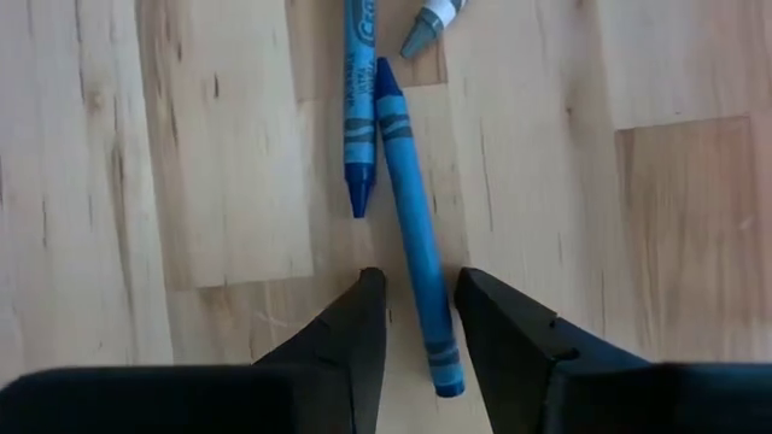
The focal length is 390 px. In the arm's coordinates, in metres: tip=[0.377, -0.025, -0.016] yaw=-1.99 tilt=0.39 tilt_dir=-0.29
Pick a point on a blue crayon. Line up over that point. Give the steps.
Blue crayon: pixel (414, 235)
Going straight down, the gripper lands at: (431, 282)
Gap right in the image ≈ -0.005 m
Gap up in the image ≈ 0.014 m
Image right, in the arm's axes = (cos(yaw), sin(yaw)) = (cos(-1.99), sin(-1.99)) = (-0.407, -0.913)
Image up, in the arm's axes = (-sin(yaw), cos(yaw)) = (0.913, -0.407)
Move = gap right · image right + gap up · image up = -0.005 · (-0.407, -0.913) + 0.014 · (0.913, -0.407) = (0.015, -0.001) m
Target = tip + move = (0.377, -0.025) + (0.015, -0.001) = (0.392, -0.026) m
Distance to move = √(0.015² + (-0.001)²) = 0.015 m
Lined up before the move (within 0.02 m)? 0.015 < 0.02, so yes
